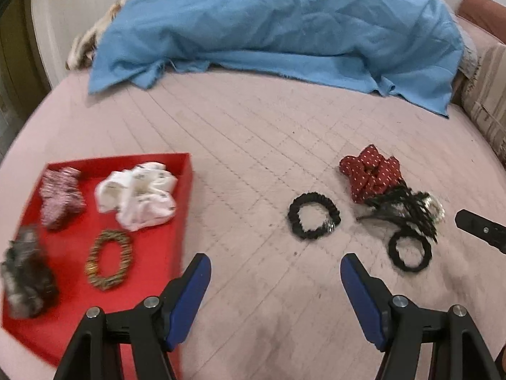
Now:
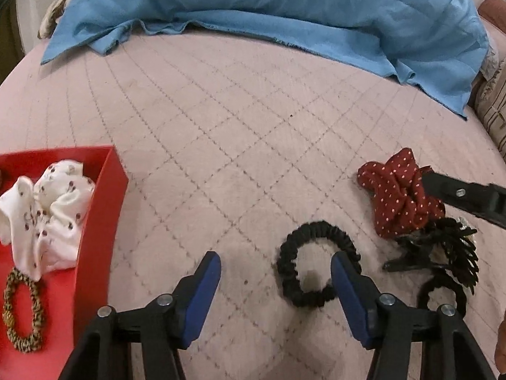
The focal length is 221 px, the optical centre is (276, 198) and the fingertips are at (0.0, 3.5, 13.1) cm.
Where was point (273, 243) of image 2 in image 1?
[285, 205]
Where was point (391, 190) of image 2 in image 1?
[359, 171]
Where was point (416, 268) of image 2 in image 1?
[385, 224]
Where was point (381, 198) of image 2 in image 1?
[354, 178]
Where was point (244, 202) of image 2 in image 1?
[267, 184]
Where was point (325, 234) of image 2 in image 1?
[316, 200]
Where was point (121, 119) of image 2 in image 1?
[178, 138]
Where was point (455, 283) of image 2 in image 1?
[419, 234]
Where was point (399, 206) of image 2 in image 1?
[364, 180]
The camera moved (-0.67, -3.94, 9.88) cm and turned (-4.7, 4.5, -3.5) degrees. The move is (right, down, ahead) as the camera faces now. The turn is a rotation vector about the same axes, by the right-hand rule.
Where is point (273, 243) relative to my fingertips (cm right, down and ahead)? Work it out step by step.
Match in image 1: (285, 205)
Lens distortion: small
Without the rotation = (285, 205) rotated by (4.7, -4.5, 3.5) degrees = (268, 187)
Disparity in y = 187 - 243 = -56 px
Pixels from centre = 187 - 198 = -11 px
Depth = (focal length * move down - pixels from centre * move ahead) / disparity = (221 * (-3.94) - (-11) * 9.88) / (-56) = (-870.74 - (-108.68)) / (-56) = -762.06 / (-56) = 13.6 cm
Right of the camera = (x - centre x) * depth / focal length = (273 - 276) * 13.6 / 221 = -0.2 cm
Down from the camera = (y - centre y) * depth / focal length = (243 - 198) * 13.6 / 221 = 2.8 cm
Offset = (right, down, depth) - fingertips = (-0.2, 2.8, 13.6) - (0.0, 3.5, 13.1) = (-0.2, -0.7, 0.5) cm
Between the fingers? maybe
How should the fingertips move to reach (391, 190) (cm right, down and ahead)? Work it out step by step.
Match in image 1: (359, 171)
Lens distortion: too large to triangulate
Depth by eye ~ 14.8 cm
Right of the camera ~ 8.5 cm
Down from the camera ~ -0.6 cm
Offset = (right, down, depth) - fingertips = (8.5, -0.6, 14.8) - (0.0, 3.5, 13.1) = (8.5, -4.1, 1.7) cm
Between the fingers? no
